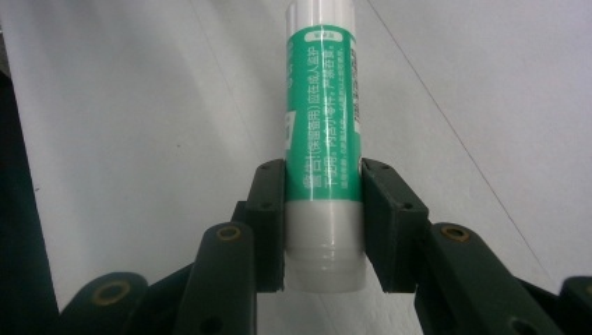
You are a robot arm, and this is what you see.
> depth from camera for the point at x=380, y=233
72 millimetres
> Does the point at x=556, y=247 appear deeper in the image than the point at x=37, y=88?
No
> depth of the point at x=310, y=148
76 millimetres
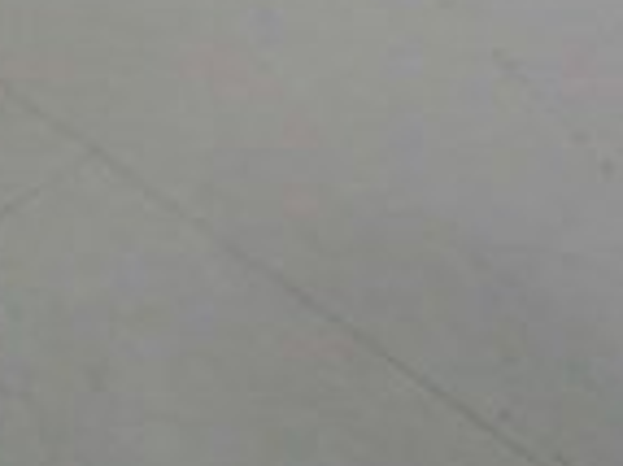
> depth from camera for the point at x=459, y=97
217 millimetres
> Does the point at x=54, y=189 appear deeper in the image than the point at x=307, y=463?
Yes
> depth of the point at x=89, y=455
151 millimetres
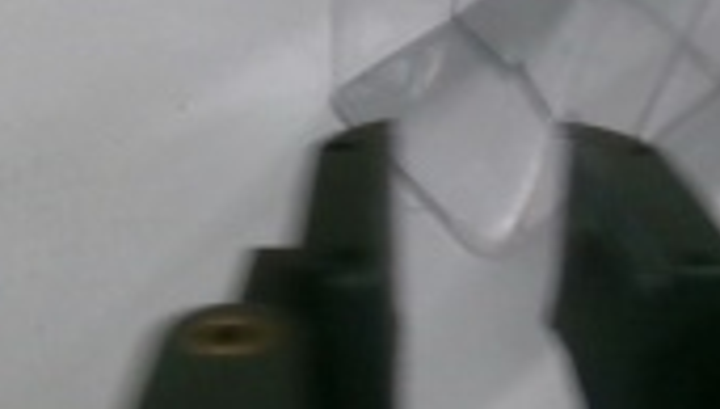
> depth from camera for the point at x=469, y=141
189 millimetres
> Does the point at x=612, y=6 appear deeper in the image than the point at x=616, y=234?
Yes
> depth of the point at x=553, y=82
156 millimetres
